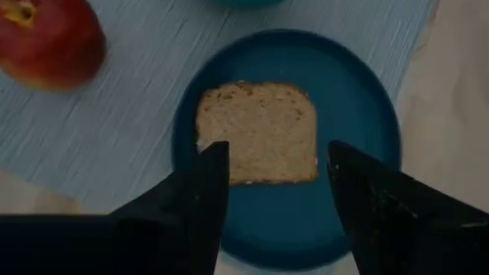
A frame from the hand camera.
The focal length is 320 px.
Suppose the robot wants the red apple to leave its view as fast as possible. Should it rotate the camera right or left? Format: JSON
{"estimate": "right"}
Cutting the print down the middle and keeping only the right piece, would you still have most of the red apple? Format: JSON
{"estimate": "no"}
